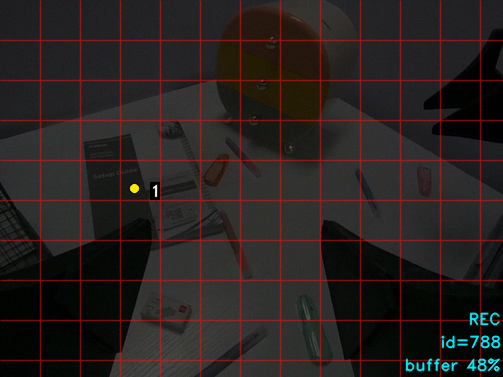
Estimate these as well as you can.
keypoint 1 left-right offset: left 180 millimeters
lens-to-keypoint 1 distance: 506 millimeters
